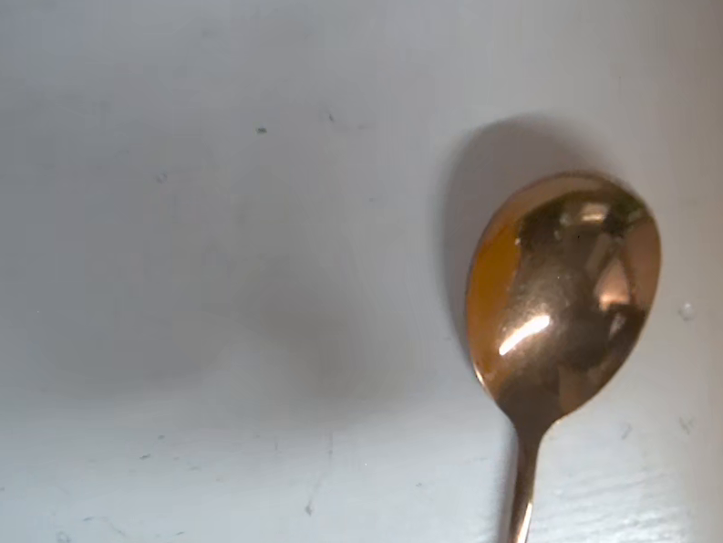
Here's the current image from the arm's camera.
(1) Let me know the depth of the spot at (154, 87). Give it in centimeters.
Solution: 14.7
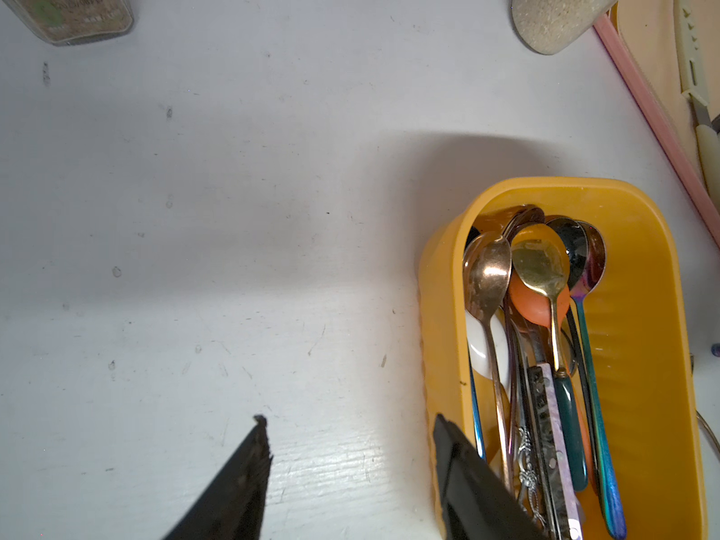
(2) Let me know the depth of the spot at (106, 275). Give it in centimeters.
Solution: 16.5
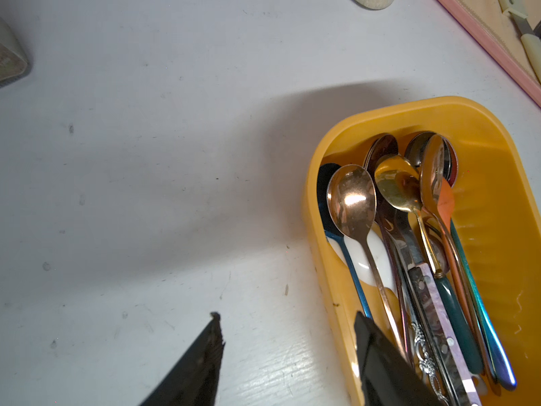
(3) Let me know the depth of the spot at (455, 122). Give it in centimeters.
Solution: 16.2
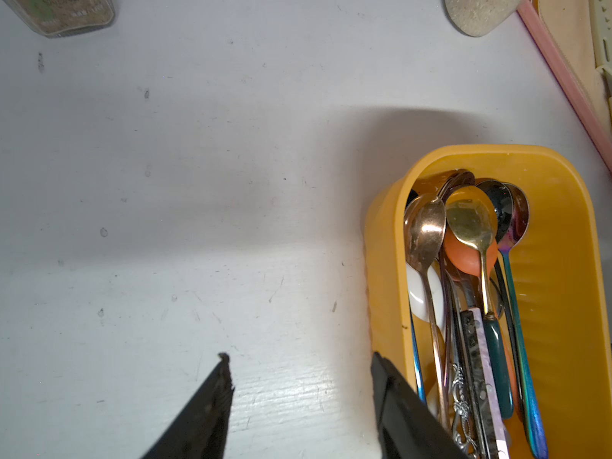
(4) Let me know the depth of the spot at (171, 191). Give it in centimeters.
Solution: 17.7
